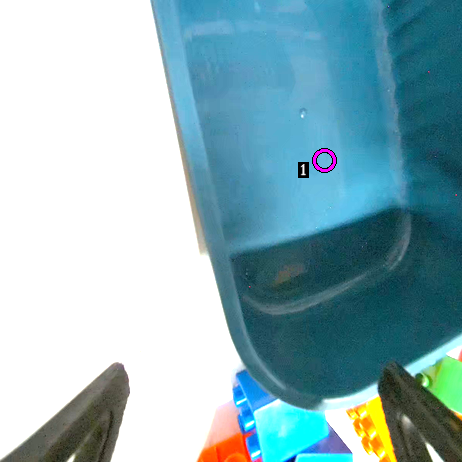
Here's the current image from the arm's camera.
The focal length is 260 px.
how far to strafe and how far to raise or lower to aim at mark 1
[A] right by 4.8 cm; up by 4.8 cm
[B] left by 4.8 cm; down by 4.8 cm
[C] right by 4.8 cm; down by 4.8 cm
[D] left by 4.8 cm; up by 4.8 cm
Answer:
A
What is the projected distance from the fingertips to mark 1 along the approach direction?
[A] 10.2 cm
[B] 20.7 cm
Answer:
A
